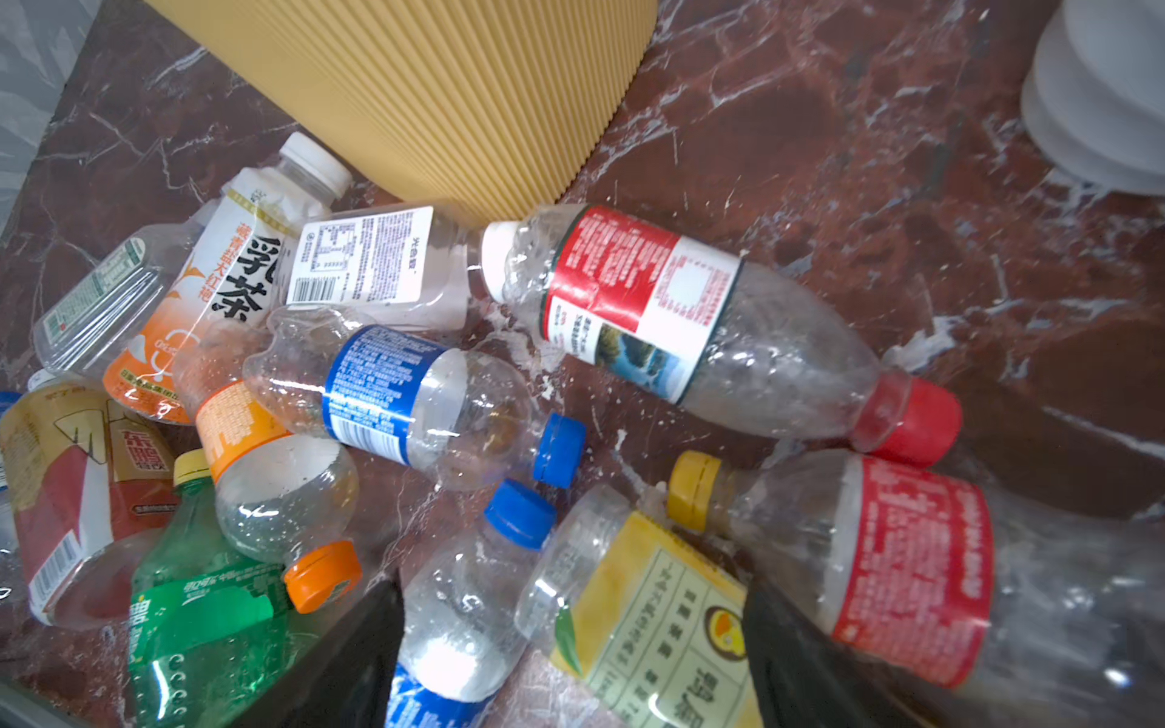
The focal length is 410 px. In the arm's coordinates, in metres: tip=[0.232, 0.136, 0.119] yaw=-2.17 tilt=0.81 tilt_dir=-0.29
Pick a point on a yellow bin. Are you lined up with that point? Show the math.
Yellow bin: at (463, 97)
Going straight down, the gripper lands at: (606, 568)
Gap right in the picture ≈ -0.047 m
Gap up in the picture ≈ 0.170 m
Picture right, in the arm's axes = (cos(yaw), sin(yaw)) = (cos(-2.17), sin(-2.17)) = (-0.564, -0.826)
Picture up, in the arm's axes = (-sin(yaw), cos(yaw)) = (0.826, -0.564)
Move = gap right × picture right + gap up × picture up = -0.047 × (-0.564, -0.826) + 0.170 × (0.826, -0.564) = (0.167, -0.057) m
New position = tip + move = (0.232, 0.136) + (0.167, -0.057) = (0.399, 0.079) m
Length of the move = √(0.167² + (-0.057)²) = 0.176 m
Lined up (within 0.02 m)? 0.176 ≥ 0.02, so no
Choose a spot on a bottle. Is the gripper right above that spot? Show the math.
Bottle: at (438, 407)
Going straight down, the gripper lands at: (606, 568)
Gap right in the picture ≈ -0.070 m
Gap up in the picture ≈ 0.056 m
Picture right, in the arm's axes = (cos(yaw), sin(yaw)) = (cos(-2.17), sin(-2.17)) = (-0.564, -0.826)
Picture up, in the arm's axes = (-sin(yaw), cos(yaw)) = (0.826, -0.564)
Move = gap right × picture right + gap up × picture up = -0.070 × (-0.564, -0.826) + 0.056 × (0.826, -0.564) = (0.086, 0.026) m
New position = tip + move = (0.232, 0.136) + (0.086, 0.026) = (0.318, 0.162) m
Length of the move = √(0.086² + 0.026²) = 0.090 m
Lined up (within 0.02 m)? 0.090 ≥ 0.02, so no
